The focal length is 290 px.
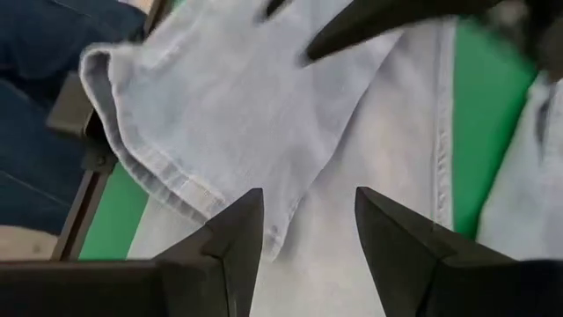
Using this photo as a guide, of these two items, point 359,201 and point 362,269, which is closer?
point 359,201

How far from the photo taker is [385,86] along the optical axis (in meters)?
0.274

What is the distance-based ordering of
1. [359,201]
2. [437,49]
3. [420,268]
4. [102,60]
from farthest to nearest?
[437,49], [102,60], [359,201], [420,268]

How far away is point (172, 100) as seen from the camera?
0.731ft

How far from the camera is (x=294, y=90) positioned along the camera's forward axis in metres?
0.254

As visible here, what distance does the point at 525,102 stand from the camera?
28.8 cm

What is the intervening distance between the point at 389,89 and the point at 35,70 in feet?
1.487

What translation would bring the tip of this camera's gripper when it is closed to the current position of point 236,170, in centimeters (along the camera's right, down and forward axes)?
(-4.7, -1.0, 12.4)

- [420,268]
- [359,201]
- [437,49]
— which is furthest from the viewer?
[437,49]

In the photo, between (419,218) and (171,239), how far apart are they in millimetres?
198

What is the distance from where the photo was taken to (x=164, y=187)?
0.730ft

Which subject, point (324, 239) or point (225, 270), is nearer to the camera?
point (225, 270)

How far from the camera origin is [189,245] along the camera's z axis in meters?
0.065

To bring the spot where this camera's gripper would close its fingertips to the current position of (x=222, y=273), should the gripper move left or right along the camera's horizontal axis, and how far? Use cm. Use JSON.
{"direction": "left", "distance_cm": 2.2}

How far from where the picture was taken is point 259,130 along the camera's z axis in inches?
9.54

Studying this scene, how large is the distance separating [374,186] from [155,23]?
0.249 meters

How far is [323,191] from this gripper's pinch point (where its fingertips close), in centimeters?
14.1

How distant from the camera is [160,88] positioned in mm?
217

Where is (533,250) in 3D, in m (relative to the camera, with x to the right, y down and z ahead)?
(0.228, 0.082, 0.256)

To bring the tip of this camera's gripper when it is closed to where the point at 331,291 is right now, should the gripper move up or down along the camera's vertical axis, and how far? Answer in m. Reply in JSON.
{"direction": "down", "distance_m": 0.087}

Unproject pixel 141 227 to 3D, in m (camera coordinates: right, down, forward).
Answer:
(-0.111, 0.054, 0.226)

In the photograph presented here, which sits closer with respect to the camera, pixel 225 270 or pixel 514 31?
pixel 225 270

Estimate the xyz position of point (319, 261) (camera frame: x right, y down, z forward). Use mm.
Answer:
(32, 83, 234)

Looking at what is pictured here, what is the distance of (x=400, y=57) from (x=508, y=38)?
153 millimetres

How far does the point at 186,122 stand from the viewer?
22.7cm

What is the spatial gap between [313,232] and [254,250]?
0.515 ft
